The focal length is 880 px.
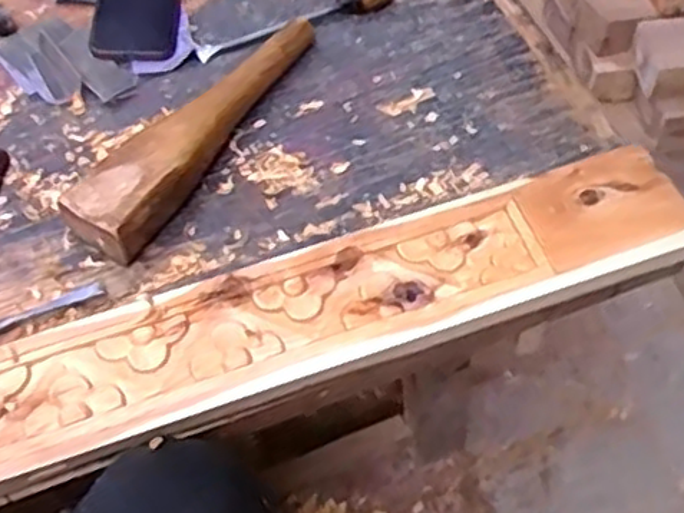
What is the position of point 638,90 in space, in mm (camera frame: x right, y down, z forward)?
(460, -257, 1358)

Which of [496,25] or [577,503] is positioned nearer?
[496,25]

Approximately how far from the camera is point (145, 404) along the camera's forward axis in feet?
1.945

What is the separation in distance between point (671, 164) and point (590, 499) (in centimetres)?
55.4

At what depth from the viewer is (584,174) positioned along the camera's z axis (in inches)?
26.64

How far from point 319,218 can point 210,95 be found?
0.475ft

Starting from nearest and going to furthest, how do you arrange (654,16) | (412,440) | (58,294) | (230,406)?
(230,406), (58,294), (412,440), (654,16)

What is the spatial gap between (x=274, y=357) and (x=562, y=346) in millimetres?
618

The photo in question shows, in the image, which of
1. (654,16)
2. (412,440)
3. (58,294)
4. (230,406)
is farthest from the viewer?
(654,16)

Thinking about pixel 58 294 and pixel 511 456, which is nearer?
pixel 58 294

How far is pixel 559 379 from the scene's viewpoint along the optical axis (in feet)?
3.659

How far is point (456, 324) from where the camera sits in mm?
620

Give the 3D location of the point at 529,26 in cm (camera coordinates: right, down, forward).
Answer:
(17.4, -21.3, 81.2)

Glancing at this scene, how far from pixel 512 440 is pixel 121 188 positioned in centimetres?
62.7

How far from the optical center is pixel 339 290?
633 mm

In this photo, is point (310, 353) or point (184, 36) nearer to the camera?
point (310, 353)

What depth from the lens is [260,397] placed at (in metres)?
0.603

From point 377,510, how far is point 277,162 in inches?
19.59

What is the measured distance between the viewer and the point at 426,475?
106.3 cm

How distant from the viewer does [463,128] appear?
0.746 metres

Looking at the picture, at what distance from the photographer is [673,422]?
109.2cm

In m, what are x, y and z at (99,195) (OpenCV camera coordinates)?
(-0.186, -0.047, 0.673)

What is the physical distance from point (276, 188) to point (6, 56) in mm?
302
